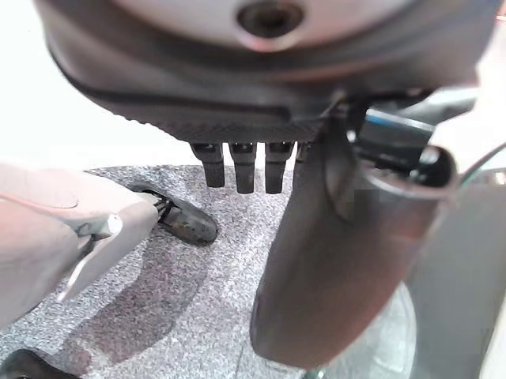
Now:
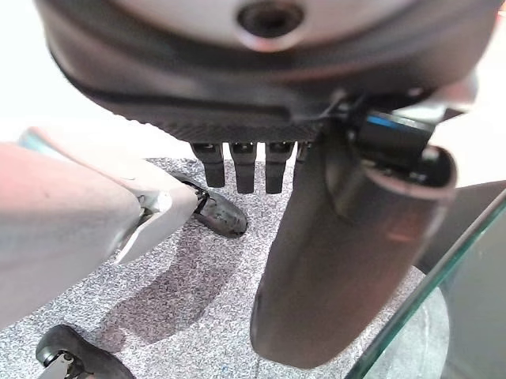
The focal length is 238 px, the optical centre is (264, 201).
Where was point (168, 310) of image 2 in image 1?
[136, 327]
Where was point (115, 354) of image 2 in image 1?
[82, 376]
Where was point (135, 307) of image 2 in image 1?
[101, 326]
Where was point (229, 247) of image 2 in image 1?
[200, 256]
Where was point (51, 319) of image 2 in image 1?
[11, 344]
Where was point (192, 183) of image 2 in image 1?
[155, 192]
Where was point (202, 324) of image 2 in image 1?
[174, 339]
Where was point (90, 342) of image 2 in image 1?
[54, 366]
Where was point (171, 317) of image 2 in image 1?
[141, 334]
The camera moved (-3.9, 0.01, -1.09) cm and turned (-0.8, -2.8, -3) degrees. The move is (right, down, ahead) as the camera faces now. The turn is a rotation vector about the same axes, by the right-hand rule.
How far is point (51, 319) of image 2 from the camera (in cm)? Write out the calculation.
In image 1: (11, 344)
Lens distortion: too large to triangulate
Depth ≈ 44.4 cm
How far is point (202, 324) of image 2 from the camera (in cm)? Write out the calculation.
In image 1: (174, 339)
Lens distortion: small
With the camera's turn undone = (174, 339) rotated by (0.8, 2.8, 3) degrees = (181, 328)
Disparity in x = 181 - 202 = -21 px
Pixels from centre = 181 - 264 = -83 px
Depth = (focal length · move right - pixels from centre · move ahead) / disparity = (238 · (-3.9) - (-83) · (-1.09)) / (-21) = (-928.2 - 90.47) / (-21) = -1018.67 / (-21) = 48.5 cm
